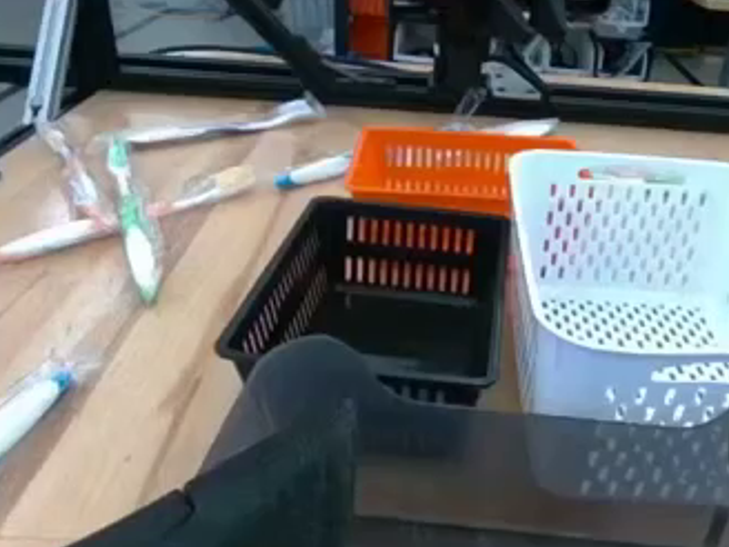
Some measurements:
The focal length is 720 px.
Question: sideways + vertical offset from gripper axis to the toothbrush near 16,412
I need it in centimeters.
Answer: The gripper should go 20.5 cm left and 9.5 cm down.

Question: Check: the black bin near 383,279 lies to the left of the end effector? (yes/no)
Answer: Yes

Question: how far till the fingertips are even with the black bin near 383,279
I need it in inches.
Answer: Approx. 11.9 in.

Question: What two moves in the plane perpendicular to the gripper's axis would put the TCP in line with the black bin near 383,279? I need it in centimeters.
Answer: The sideways and vertical offset from the gripper's axis to the black bin near 383,279 is 6.3 cm left and 7.9 cm down.

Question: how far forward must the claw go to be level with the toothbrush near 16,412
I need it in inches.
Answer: 6.7 in from the fingertips.

